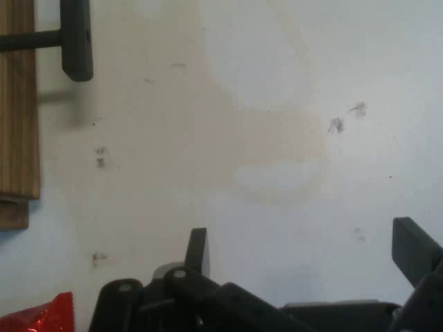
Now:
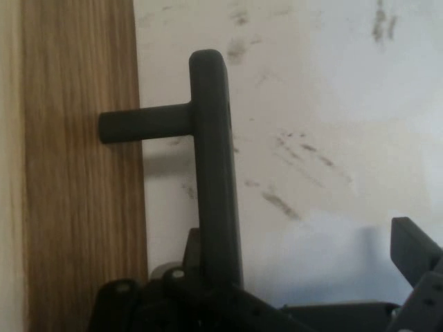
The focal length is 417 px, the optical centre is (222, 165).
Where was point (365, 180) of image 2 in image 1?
out of view
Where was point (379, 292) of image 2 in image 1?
[236, 10]
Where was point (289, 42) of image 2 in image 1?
out of view
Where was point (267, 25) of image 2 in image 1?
out of view
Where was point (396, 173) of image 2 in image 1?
out of view
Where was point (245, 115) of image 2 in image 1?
out of view
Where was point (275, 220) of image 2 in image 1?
out of view
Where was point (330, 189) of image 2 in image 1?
out of view
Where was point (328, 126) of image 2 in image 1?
out of view
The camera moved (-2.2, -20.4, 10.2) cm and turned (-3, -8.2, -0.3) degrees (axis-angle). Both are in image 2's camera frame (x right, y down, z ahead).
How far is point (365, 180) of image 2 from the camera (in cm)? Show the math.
Same point in image 1: out of view, so can't triangulate
Estimated depth ≈ 22.2 cm
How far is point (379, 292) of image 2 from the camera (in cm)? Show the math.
Same point in image 1: (236, 10)
Lens distortion: small
Corrected for the turn = (236, 10) rotated by (3, 8.2, 0.3) degrees = (298, -18)
Shift in y = -18 - 292 = -310 px
Pixels from centre = -18 - 165 = -183 px
Depth = (focal length * move down - pixels from centre * move ahead) / shift = (417 * (-20.4) - (-183) * 10.2) / (-310) = (-8506.8 - (-1866.6)) / (-310) = -6640.2 / (-310) = 21.4 cm
